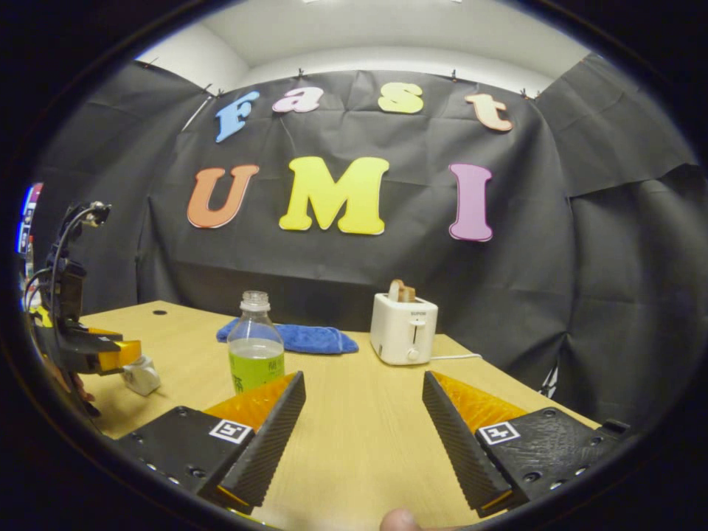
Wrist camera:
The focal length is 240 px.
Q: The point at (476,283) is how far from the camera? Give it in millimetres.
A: I'd estimate 684 mm.
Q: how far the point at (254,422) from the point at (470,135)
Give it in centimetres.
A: Close to 104.9 cm.
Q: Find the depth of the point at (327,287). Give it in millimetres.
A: Close to 730 mm.
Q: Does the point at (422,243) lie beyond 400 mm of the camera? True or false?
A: true
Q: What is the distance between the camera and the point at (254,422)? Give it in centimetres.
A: The depth is 7.6 cm.
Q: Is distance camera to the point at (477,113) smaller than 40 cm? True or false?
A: false
